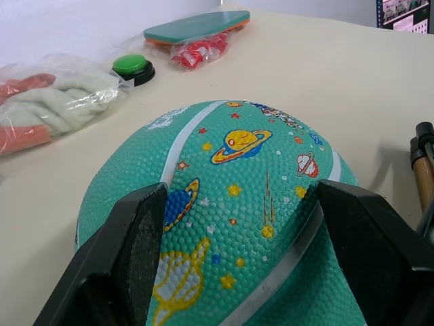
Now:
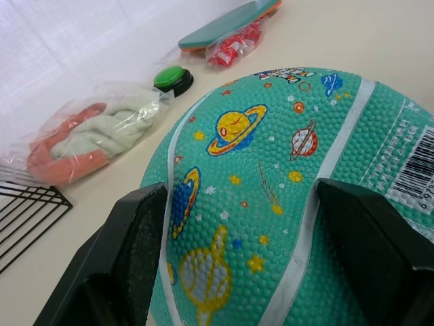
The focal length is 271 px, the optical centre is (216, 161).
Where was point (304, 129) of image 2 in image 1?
moved
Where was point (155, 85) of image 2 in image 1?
[114, 70]
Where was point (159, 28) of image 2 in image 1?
[125, 11]
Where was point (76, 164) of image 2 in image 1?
[11, 136]
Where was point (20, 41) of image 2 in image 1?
out of view
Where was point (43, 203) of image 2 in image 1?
out of view
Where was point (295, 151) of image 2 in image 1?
moved
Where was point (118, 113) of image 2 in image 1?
[70, 90]
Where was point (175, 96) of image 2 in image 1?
[135, 85]
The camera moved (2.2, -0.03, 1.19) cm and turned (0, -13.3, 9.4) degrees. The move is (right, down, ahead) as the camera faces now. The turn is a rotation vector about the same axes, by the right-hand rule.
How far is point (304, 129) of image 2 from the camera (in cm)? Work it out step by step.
Match in image 1: it moved, so can't triangulate
Depth ≈ 10.5 cm
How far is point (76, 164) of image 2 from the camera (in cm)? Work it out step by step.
Match in image 1: (11, 136)
Lens distortion: small
Corrected for the turn = (11, 136) rotated by (0, 13.3, -9.4) degrees = (95, 164)
Parallax in x = 95 - 76 = 19 px
Pixels from centre = 95 - 216 = -121 px
Depth = (focal length × move right - pixels from centre × move ahead) / parallax = (271 × 2.2 - (-121) × 1.19) / 19 = (596.2 - (-143.99)) / 19 = 740.19 / 19 = 39.0 cm
